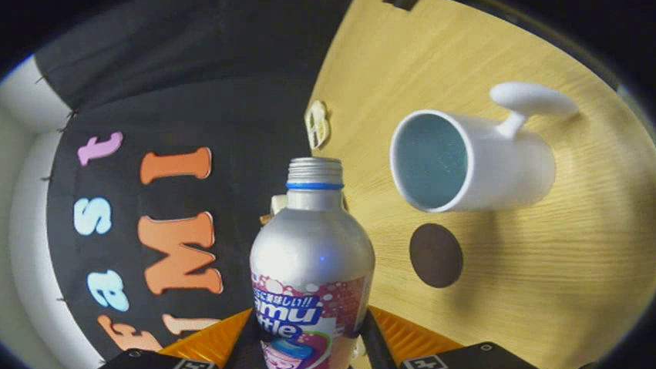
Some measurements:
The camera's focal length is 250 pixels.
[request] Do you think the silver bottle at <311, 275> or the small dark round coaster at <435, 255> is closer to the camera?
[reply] silver bottle
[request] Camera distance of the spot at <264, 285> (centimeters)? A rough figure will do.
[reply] 10
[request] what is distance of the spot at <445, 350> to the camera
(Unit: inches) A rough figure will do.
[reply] 3
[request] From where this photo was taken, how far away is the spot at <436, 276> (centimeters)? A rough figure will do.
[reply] 25
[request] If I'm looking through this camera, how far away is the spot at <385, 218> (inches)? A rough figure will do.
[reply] 14
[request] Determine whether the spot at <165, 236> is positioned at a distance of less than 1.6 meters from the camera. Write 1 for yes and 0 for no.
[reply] 1
